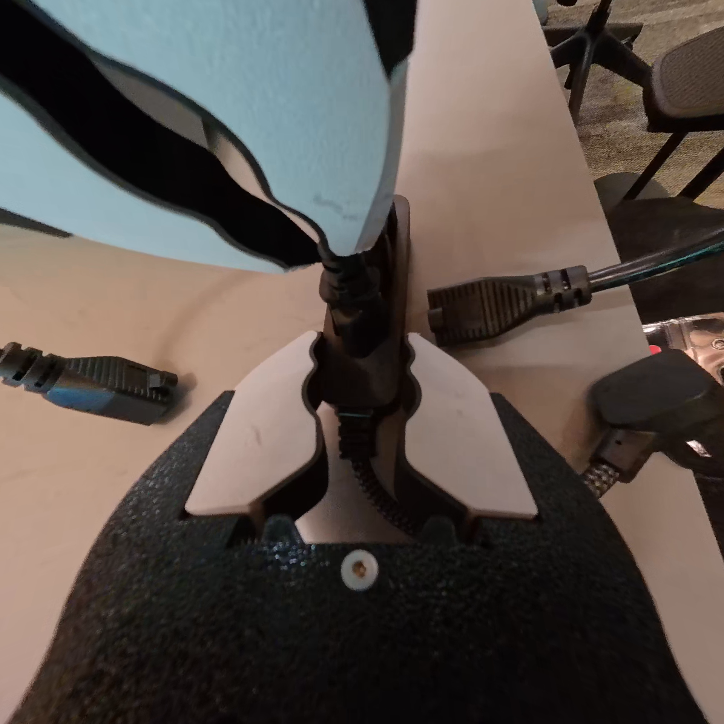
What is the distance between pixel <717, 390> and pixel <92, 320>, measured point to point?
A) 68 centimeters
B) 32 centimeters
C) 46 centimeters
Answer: B
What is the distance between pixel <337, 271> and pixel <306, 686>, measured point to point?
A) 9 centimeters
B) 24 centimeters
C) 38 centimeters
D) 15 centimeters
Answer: A
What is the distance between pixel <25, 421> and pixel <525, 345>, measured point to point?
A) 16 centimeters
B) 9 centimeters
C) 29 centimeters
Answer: C
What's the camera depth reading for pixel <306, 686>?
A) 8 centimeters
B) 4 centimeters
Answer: B
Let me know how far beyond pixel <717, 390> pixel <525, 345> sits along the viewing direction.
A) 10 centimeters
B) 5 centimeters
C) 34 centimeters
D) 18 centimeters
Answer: B
